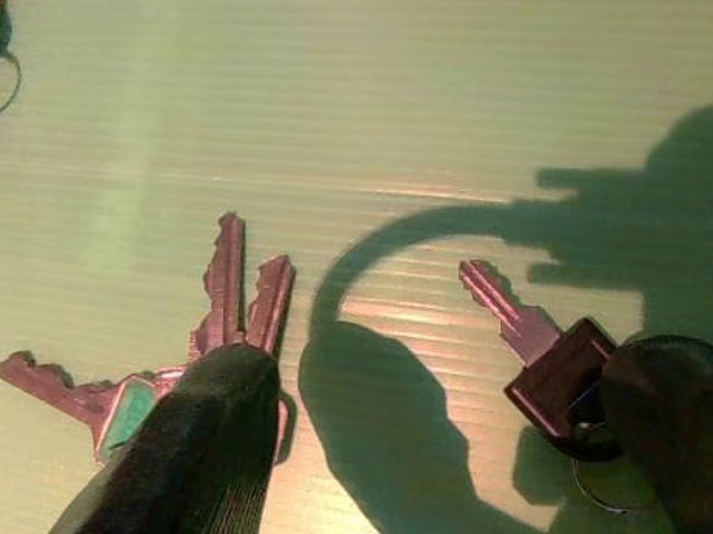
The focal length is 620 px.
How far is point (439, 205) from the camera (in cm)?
12.4
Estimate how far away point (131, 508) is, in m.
0.061
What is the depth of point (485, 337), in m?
0.120
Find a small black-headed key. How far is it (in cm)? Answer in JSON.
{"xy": [553, 390], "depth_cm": 11.3}
